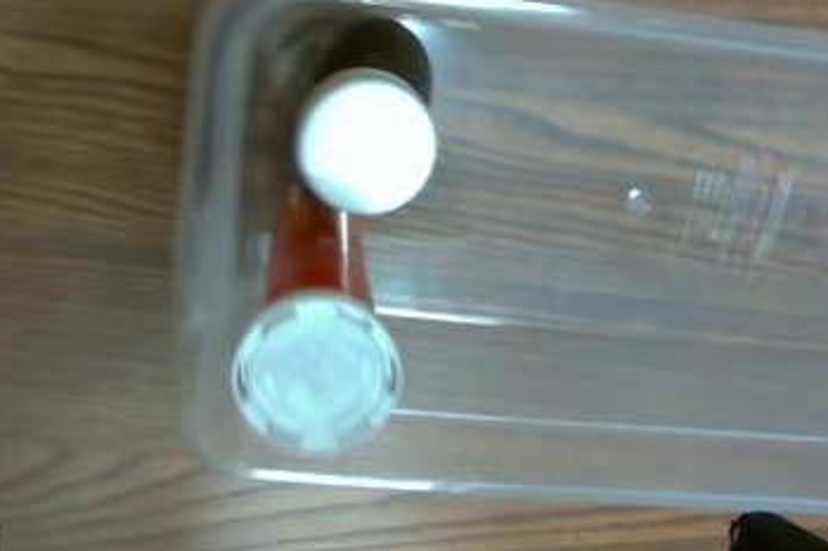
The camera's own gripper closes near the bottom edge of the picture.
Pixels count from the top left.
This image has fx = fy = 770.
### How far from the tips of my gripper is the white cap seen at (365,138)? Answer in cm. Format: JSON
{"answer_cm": 8.8}

